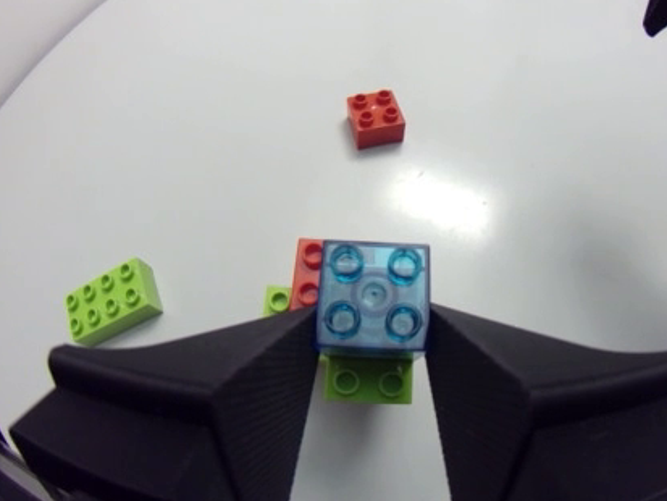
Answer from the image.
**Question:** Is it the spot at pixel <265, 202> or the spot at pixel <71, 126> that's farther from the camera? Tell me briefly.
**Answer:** I'd go with the spot at pixel <71, 126>.

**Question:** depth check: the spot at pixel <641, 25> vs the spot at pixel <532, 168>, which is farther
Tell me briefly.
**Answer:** It's the spot at pixel <641, 25>.

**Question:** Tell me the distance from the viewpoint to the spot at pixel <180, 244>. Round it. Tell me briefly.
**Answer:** The camera is 22 cm from the spot at pixel <180, 244>.

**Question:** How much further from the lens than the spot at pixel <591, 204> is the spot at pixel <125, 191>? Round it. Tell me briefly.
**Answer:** About 3 cm.

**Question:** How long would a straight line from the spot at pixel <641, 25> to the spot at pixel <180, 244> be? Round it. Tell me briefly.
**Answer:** It comes to 59 cm.

